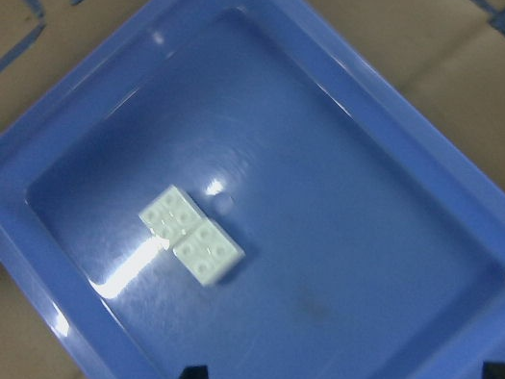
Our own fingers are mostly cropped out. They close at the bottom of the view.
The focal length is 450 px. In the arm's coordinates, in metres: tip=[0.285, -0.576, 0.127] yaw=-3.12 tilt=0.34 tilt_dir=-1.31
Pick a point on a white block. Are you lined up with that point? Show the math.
White block: pixel (208, 252)
Going straight down, the gripper lands at: (348, 347)
Offset right in the image ~ -0.089 m
Offset up in the image ~ 0.062 m
Image right, in the arm's axes = (cos(yaw), sin(yaw)) = (cos(-3.12), sin(-3.12)) = (-1.000, -0.022)
Image up, in the arm's axes = (-sin(yaw), cos(yaw)) = (0.022, -1.000)
Move = offset right * image right + offset up * image up = -0.089 * (-1.000, -0.022) + 0.062 * (0.022, -1.000) = (0.090, -0.060) m
Target = tip + move = (0.285, -0.576) + (0.090, -0.060) = (0.375, -0.636) m
Distance to move = sqrt(0.090**2 + (-0.060)**2) = 0.108 m
Lined up (within 0.02 m)? 0.108 >= 0.02, so no
